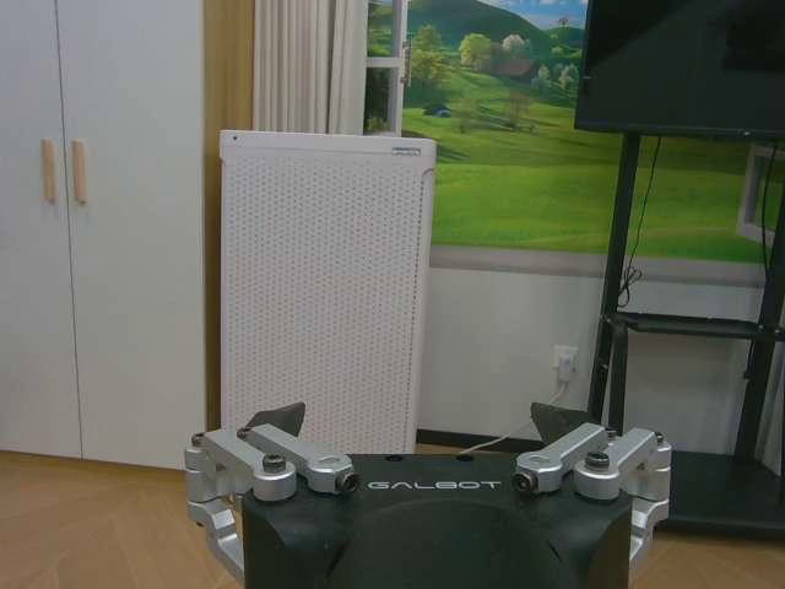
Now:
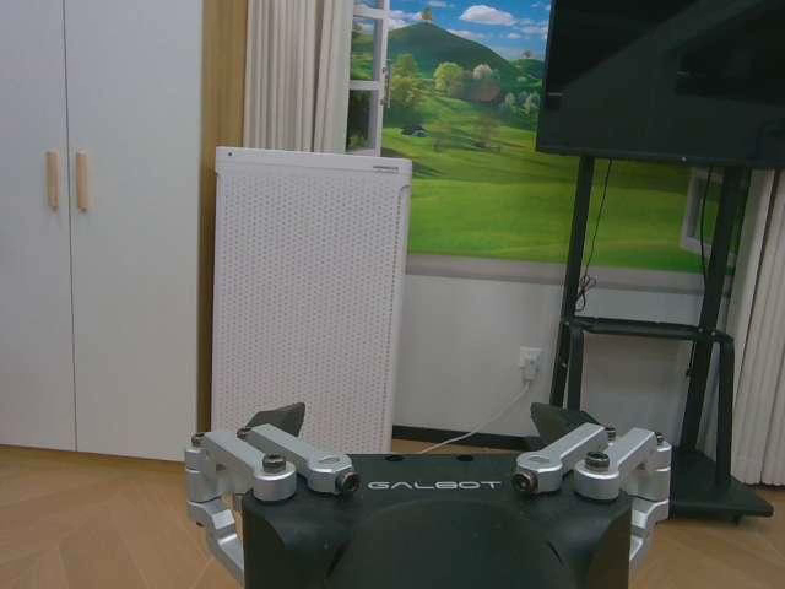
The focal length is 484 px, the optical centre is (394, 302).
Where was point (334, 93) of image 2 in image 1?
[350, 72]
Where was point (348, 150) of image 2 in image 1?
[366, 133]
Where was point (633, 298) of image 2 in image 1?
[682, 292]
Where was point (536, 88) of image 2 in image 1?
[573, 60]
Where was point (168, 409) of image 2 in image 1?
[176, 414]
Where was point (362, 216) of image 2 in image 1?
[381, 204]
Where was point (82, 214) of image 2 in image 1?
[81, 207]
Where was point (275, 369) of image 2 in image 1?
[287, 373]
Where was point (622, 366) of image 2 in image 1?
[669, 366]
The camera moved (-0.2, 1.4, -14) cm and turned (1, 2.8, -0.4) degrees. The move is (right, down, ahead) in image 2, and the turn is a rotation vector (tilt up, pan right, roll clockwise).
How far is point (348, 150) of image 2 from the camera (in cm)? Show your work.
Same point in image 1: (366, 133)
Lens distortion: small
Without the rotation = (366, 133) rotated by (-1, -2.8, 0.4) degrees = (344, 142)
Parallax in y = 142 - 150 = -8 px, too small to triangulate
Estimated depth ≈ 185.5 cm
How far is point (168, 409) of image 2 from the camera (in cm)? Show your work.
Same point in image 1: (176, 414)
Lens distortion: small
Without the rotation = (176, 414) rotated by (-1, -2.8, 0.4) degrees = (145, 424)
Parallax in x = 145 - 168 = -23 px
Pixels from centre = 145 - 394 = -249 px
Depth = (focal length * move right - pixels from centre * move ahead) / parallax = (484 * (-0.2) - (-249) * (-14)) / (-23) = (-96.8 - 3486) / (-23) = -3582.8 / (-23) = 155.8 cm
